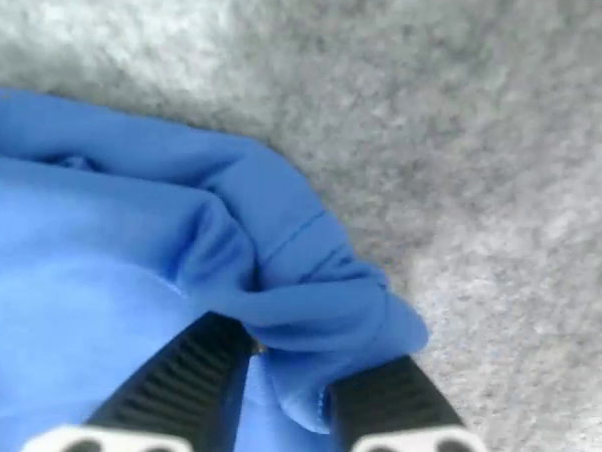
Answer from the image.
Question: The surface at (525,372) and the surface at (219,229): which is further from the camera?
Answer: surface at (525,372)

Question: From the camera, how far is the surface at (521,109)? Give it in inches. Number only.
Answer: 3.6

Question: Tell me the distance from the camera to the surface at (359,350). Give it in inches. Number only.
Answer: 3.8

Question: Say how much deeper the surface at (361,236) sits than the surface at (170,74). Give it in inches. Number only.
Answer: 1.0

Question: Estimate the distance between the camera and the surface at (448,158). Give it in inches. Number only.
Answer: 3.9

